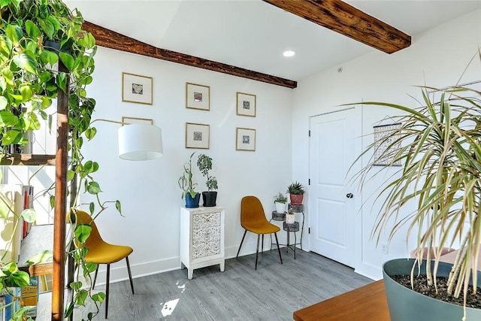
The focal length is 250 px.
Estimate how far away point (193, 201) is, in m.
3.049
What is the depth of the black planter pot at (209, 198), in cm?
313.7
